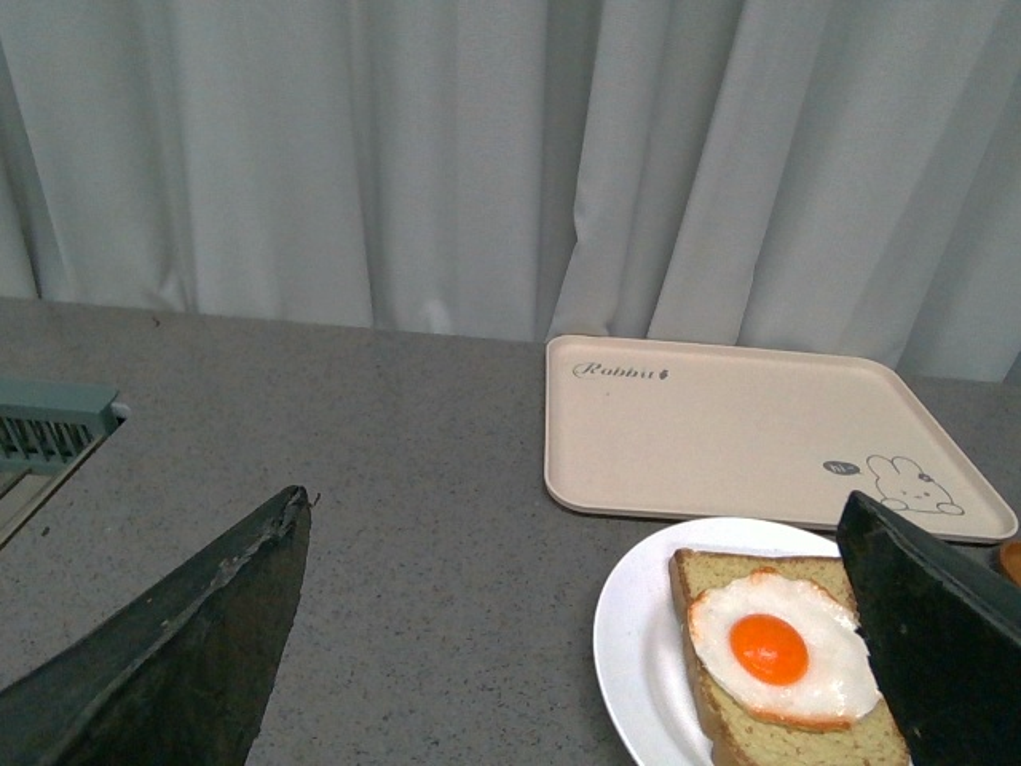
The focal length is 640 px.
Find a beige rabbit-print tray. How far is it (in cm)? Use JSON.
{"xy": [661, 430], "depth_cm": 58.5}
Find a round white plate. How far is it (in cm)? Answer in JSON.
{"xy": [635, 634], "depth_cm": 37.6}
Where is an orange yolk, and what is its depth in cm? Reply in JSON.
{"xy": [771, 650], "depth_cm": 35.5}
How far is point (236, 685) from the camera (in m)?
0.078
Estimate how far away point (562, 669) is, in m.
0.377
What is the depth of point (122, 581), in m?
0.411
